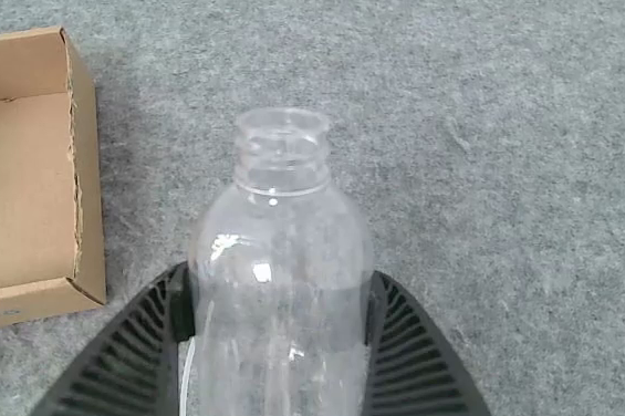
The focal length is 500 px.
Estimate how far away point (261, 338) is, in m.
0.130
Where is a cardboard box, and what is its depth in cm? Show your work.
Pixel: (16, 251)
Endpoints: (3, 34), (15, 323)
Size in the image = √((15 - 3)² + (323 - 34)²) = 289 px
Physical size ≈ 16.1 cm
Depth = focal length × physical size / size in the image = 500 × 16.1 / 289 = 27.9 cm
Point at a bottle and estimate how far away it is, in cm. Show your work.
Pixel: (281, 252)
Endpoints: (194, 288), (367, 288)
Size in the image = 367 - 194 = 173 px
Physical size ≈ 4.5 cm
Depth = focal length × physical size / size in the image = 500 × 4.5 / 173 = 13.0 cm
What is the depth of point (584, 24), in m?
0.337
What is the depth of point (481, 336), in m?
0.259
